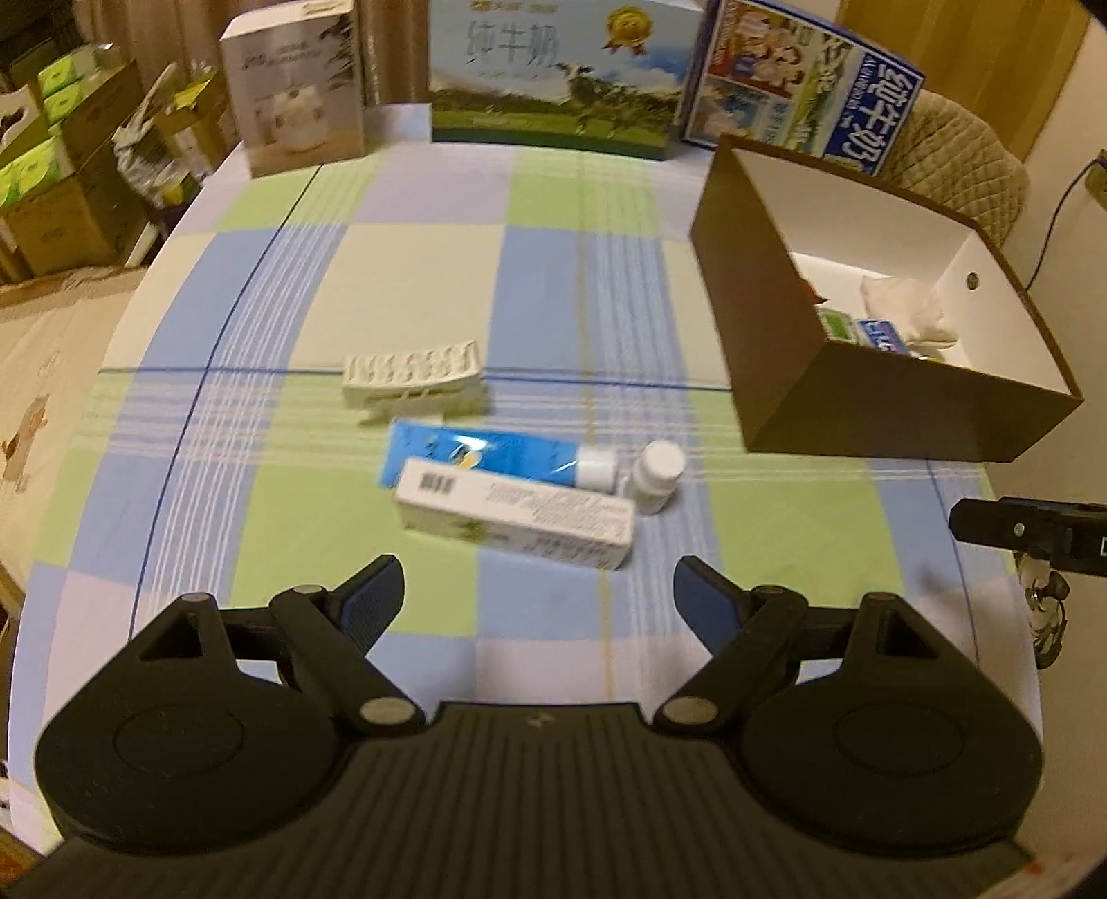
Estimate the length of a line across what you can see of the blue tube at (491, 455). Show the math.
True size: about 14.0 cm
Edges: (386, 454), (615, 457)
Size in pixels = sqrt((615 - 386)^2 + (457 - 454)^2) = 229 px
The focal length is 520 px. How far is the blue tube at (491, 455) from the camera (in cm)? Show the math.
Distance from the camera = focal length * true size / size in pixels = 520 * 14.0 / 229 = 31.8 cm
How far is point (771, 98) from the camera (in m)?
0.481
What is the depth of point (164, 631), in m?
0.071
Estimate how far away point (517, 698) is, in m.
0.246
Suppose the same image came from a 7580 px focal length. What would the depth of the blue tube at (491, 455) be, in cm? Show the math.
Distance from the camera = focal length * true size / size in pixels = 7580 * 14.0 / 229 = 463.4 cm
